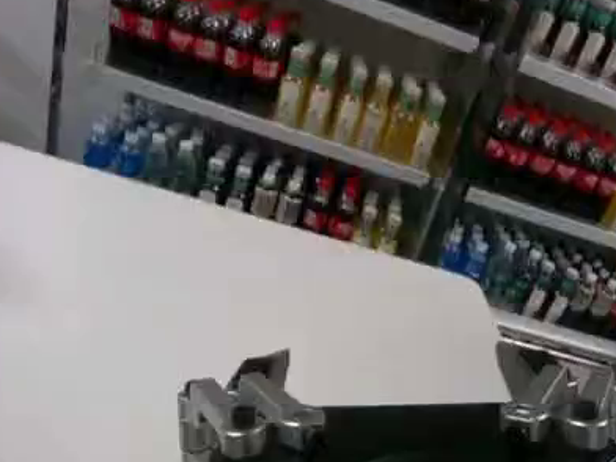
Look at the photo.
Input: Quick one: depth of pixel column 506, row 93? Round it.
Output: 118 centimetres
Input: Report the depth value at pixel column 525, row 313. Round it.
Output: 150 centimetres
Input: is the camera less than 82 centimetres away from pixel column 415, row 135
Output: no
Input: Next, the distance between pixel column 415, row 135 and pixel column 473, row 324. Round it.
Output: 85 centimetres
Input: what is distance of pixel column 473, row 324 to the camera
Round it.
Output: 59 centimetres
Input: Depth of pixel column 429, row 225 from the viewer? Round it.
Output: 134 centimetres
